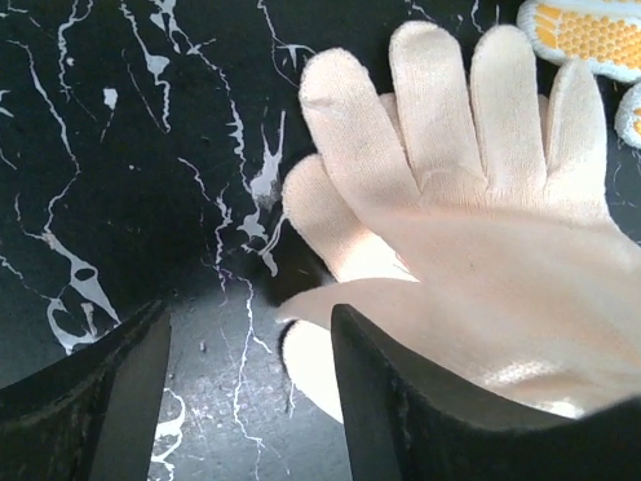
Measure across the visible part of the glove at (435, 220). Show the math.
True size ≈ 12.3 cm
Endpoints: (291, 222), (609, 218)
Apparent size = √((609 − 291)² + (222 − 218)²) = 318 px
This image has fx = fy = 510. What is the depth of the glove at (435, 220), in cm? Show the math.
Depth = focal length × true size / apparent size = 510 × 12.3 / 318 = 19.7 cm
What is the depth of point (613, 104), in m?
0.22
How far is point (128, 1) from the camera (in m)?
0.18
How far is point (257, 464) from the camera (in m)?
0.21
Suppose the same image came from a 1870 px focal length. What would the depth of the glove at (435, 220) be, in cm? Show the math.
Depth = focal length × true size / apparent size = 1870 × 12.3 / 318 = 72.3 cm
